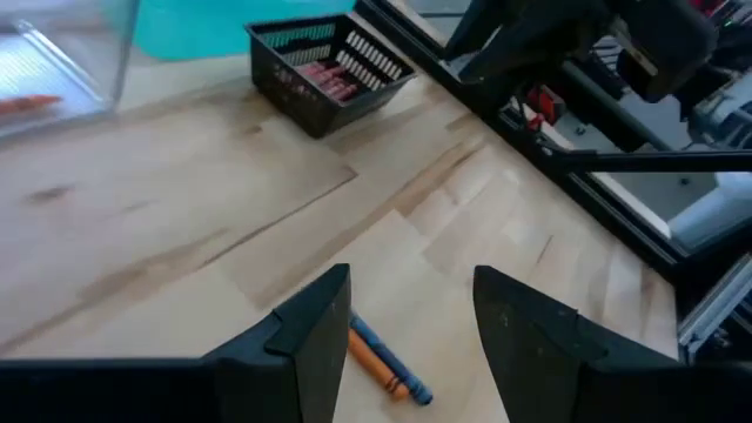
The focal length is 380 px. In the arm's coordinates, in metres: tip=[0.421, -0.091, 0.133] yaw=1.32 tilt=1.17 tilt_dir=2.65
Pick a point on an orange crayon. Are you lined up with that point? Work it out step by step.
Orange crayon: pixel (369, 360)
Going straight down, the gripper lands at: (268, 410)
Gap right in the image: about 0.053 m
Gap up in the image: about 0.034 m
Image right, in the arm's axes = (cos(yaw), sin(yaw)) = (cos(1.32), sin(1.32)) = (0.248, 0.969)
Image up, in the arm's axes = (-sin(yaw), cos(yaw)) = (-0.969, 0.248)
Move = gap right * image right + gap up * image up = 0.053 * (0.248, 0.969) + 0.034 * (-0.969, 0.248) = (-0.020, 0.060) m
Goal = tip + move = (0.421, -0.091) + (-0.020, 0.060) = (0.401, -0.031) m
Length of the move = sqrt((-0.020)^2 + 0.060^2) = 0.063 m
Lined up (within 0.02 m)? 0.063 >= 0.02, so no
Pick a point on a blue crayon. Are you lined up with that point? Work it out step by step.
Blue crayon: pixel (421, 394)
Going straight down, the gripper lands at: (268, 410)
Gap right in the image: about 0.089 m
Gap up in the image: about 0.020 m
Image right, in the arm's axes = (cos(yaw), sin(yaw)) = (cos(1.32), sin(1.32)) = (0.248, 0.969)
Image up, in the arm's axes = (-sin(yaw), cos(yaw)) = (-0.969, 0.248)
Move = gap right * image right + gap up * image up = 0.089 * (0.248, 0.969) + 0.020 * (-0.969, 0.248) = (0.003, 0.091) m
Goal = tip + move = (0.421, -0.091) + (0.003, 0.091) = (0.424, 0.000) m
Length of the move = sqrt(0.003^2 + 0.091^2) = 0.091 m
Lined up (within 0.02 m)? 0.091 >= 0.02, so no
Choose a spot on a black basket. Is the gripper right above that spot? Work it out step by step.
Black basket: pixel (296, 42)
Going straight down, the gripper lands at: (268, 410)
Gap right in the image: about -0.052 m (as if seen from straight overhead; perspective puts the point's pixel right of the landing spot)
Gap up in the image: about 0.318 m
Image right, in the arm's axes = (cos(yaw), sin(yaw)) = (cos(1.32), sin(1.32)) = (0.248, 0.969)
Image up, in the arm's axes = (-sin(yaw), cos(yaw)) = (-0.969, 0.248)
Move = gap right * image right + gap up * image up = -0.052 * (0.248, 0.969) + 0.318 * (-0.969, 0.248) = (-0.321, 0.028) m
Goal = tip + move = (0.421, -0.091) + (-0.321, 0.028) = (0.100, -0.063) m
Length of the move = sqrt((-0.321)^2 + 0.028^2) = 0.322 m
Lined up (within 0.02 m)? 0.322 >= 0.02, so no
